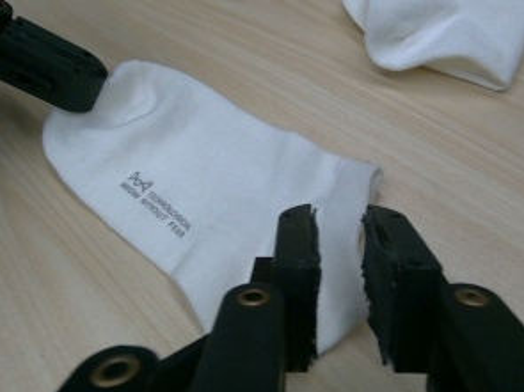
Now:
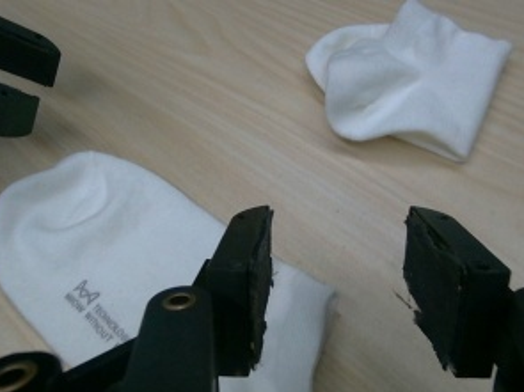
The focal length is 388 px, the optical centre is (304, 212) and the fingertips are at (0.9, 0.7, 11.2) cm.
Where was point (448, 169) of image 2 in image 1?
[489, 97]
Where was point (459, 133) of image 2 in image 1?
[501, 59]
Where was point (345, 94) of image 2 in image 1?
[385, 23]
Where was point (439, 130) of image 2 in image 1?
[481, 55]
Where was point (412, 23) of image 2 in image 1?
out of view
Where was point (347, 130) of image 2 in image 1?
[386, 60]
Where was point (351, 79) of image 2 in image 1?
[392, 8]
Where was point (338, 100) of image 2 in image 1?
[378, 29]
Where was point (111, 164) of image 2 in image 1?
[157, 71]
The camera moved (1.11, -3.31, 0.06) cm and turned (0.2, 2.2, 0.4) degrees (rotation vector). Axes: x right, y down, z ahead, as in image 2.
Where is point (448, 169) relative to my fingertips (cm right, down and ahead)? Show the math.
Same point in image 1: (489, 97)
Lens distortion: small
Corrected for the turn = (489, 97) rotated by (-0.2, -2.2, -0.4) degrees = (470, 99)
Disparity in y = 99 - 169 = -70 px
Pixels from centre = 99 - 212 = -113 px
Depth = (focal length · move down - pixels from centre · move ahead) / disparity = (388 · (-3.31) - (-113) · 0.06) / (-70) = (-1284.28 - (-6.78)) / (-70) = -1277.5 / (-70) = 18.2 cm
Right of the camera = (x - centre x) · depth / focal length = (448 - 304) · 18.2 / 388 = 6.8 cm
Down from the camera = (y - centre y) · depth / focal length = (169 - 212) · 18.2 / 388 = -2.0 cm
From the fingertips = (right, down, depth) - fingertips = (6.8, -2.0, 18.2) - (0.9, 0.7, 11.2) = (5.9, -2.7, 7.0) cm
Would closing now pinch that exact spot? no
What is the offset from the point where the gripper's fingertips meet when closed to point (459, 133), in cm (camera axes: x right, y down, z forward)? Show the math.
Same point in image 1: (501, 59)
Lens distortion: small
Corrected for the turn = (501, 59) rotated by (-0.2, -2.2, -0.4) degrees = (481, 62)
Disparity in y = 62 - 133 = -71 px
Pixels from centre = 62 - 212 = -150 px
Depth = (focal length · move down - pixels from centre · move ahead) / disparity = (388 · (-3.31) - (-150) · 0.06) / (-71) = (-1284.28 - (-9)) / (-71) = -1275.28 / (-71) = 18.0 cm
Right of the camera = (x - centre x) · depth / focal length = (459 - 304) · 18.0 / 388 = 7.2 cm
Down from the camera = (y - centre y) · depth / focal length = (133 - 212) · 18.0 / 388 = -3.7 cm
From the fingertips = (right, down, depth) - fingertips = (7.2, -3.7, 18.0) - (0.9, 0.7, 11.2) = (6.3, -4.4, 6.8) cm
Would closing now pinch that exact spot? no
